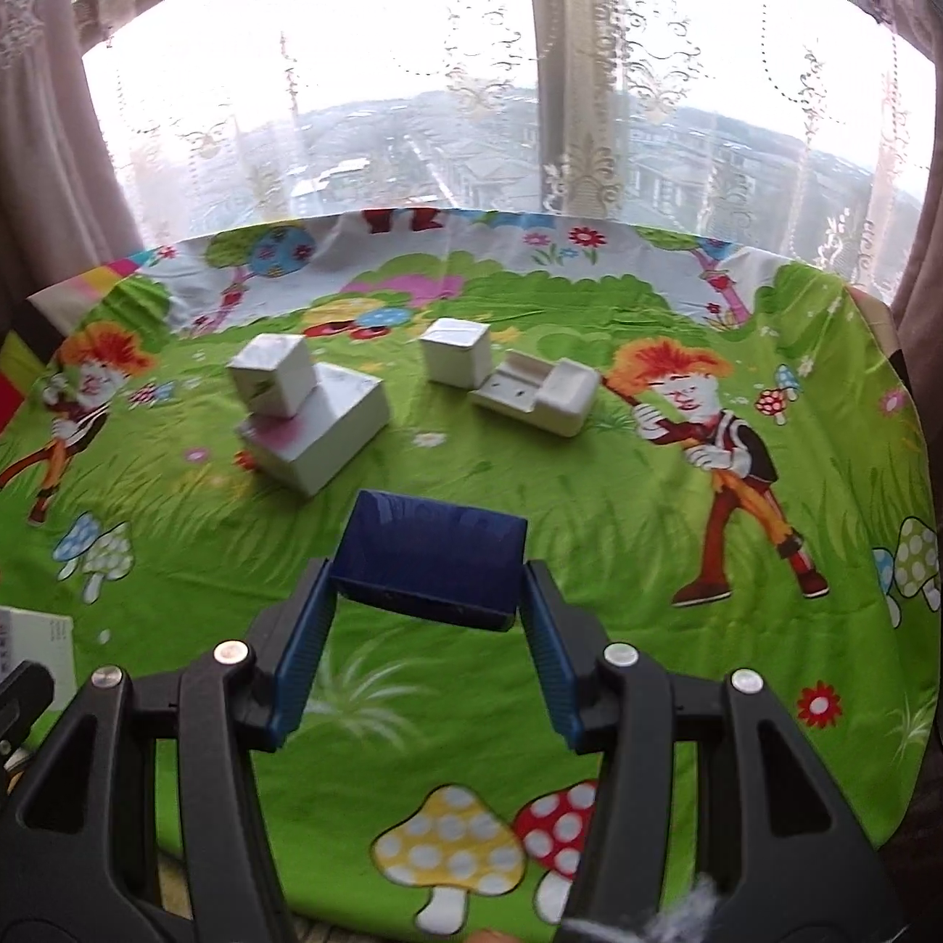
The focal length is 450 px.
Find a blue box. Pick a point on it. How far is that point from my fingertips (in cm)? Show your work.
Where the fingertips would meet: pixel (431, 574), depth ~ 12.9 cm
Blue box: pixel (423, 558), depth ~ 11.0 cm
Ahead = object depth - fingertip depth = 11.0 - 12.9 = -1.9 cm
Right of the fingertips ~ -0.2 cm
Down from the fingertips ~ -1.0 cm
Distance = sqrt(ahead**2 + right**2 + down**2) = sqrt((-1.9)**2 + (-0.2)**2 + (-1.0)**2) = 2.2 cm
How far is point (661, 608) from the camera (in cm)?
20.1
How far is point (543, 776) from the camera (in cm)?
15.4
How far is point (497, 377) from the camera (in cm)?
34.1
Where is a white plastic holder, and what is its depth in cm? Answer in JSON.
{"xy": [544, 394], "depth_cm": 29.1}
